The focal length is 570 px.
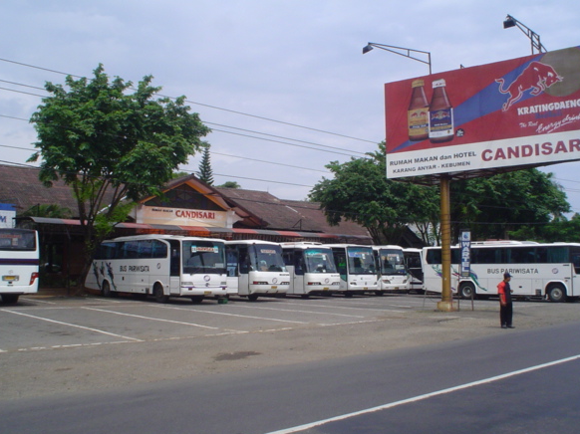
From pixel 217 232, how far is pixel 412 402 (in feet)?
87.0

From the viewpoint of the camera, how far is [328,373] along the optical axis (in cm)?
959

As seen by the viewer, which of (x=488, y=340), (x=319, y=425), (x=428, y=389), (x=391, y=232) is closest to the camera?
(x=319, y=425)

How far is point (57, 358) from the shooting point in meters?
11.2

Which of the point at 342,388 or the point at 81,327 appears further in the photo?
the point at 81,327

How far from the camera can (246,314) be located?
20225 millimetres

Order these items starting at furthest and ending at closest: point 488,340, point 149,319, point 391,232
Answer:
point 391,232
point 149,319
point 488,340

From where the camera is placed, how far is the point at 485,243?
99.4 feet

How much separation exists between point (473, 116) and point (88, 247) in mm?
18277

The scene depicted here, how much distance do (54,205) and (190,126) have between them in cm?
913

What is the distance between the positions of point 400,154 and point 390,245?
15736 millimetres

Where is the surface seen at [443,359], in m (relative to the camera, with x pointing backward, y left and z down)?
(-10.90, -2.95, 2.74)

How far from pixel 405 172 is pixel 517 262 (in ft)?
34.2

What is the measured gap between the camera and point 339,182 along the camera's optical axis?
1482 inches

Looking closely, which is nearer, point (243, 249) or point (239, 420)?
point (239, 420)

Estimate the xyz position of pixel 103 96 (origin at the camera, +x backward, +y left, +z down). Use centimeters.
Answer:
(-2458, 804, -521)

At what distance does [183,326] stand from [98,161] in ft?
37.4

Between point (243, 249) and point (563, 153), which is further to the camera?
point (243, 249)

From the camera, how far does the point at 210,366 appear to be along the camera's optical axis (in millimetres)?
10474

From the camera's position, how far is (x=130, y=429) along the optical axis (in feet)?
20.6

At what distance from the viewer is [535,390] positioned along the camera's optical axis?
8018 millimetres

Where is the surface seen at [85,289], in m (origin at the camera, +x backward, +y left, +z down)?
(-30.66, 11.04, 3.90)

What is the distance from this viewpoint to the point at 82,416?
689 centimetres
